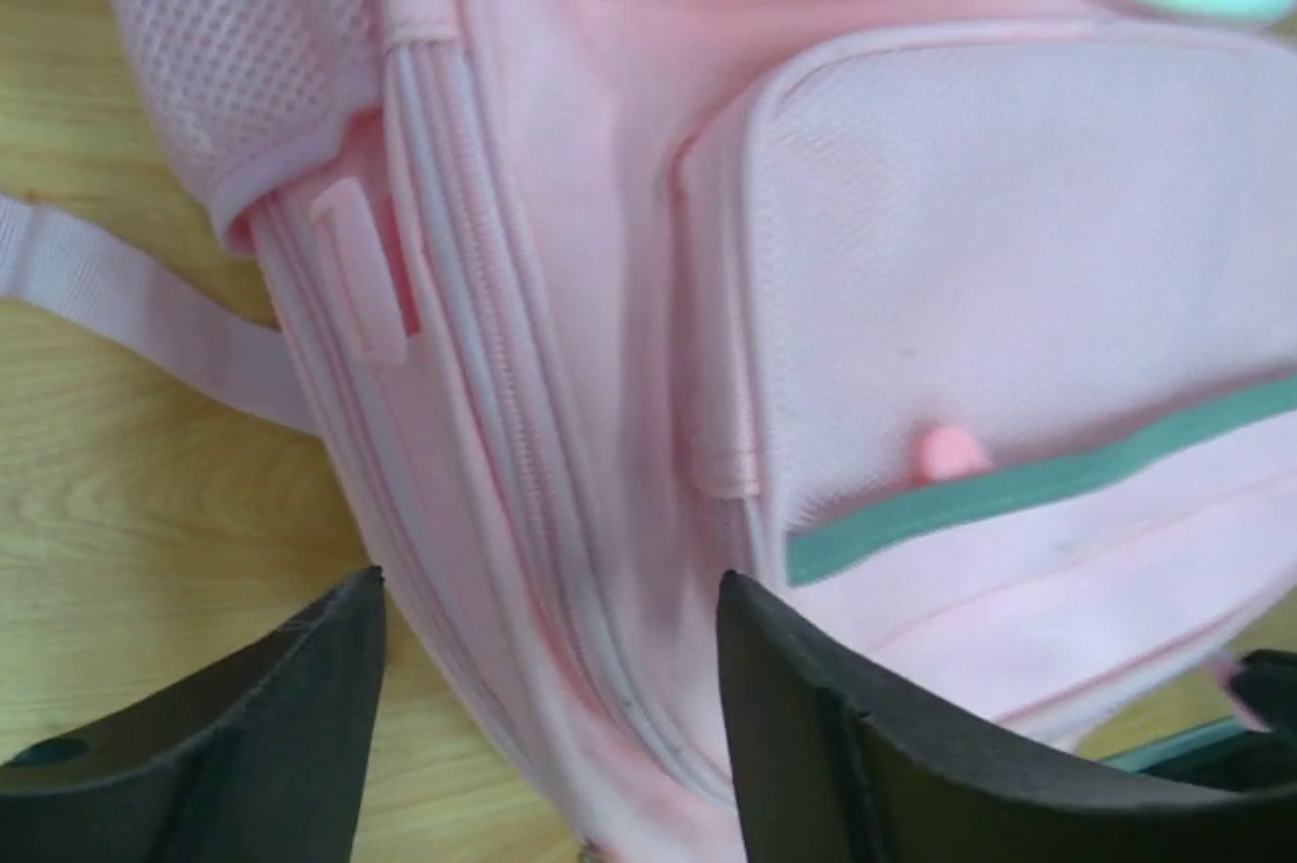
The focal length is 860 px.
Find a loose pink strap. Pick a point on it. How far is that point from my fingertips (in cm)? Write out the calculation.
Where the fingertips would meet: pixel (549, 583), depth ≈ 14.9 cm
Loose pink strap: pixel (80, 297), depth ≈ 22.7 cm
Ahead = object depth − fingertip depth = 22.7 − 14.9 = 7.8 cm
Right of the fingertips ≈ -12.7 cm
Down from the fingertips ≈ -6.7 cm
Distance = √(ahead² + right² + down²) = √(7.8² + (-12.7)² + (-6.7)²) = 16.3 cm
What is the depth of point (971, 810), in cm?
5.6
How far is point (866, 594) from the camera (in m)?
0.17
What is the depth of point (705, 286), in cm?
15.2
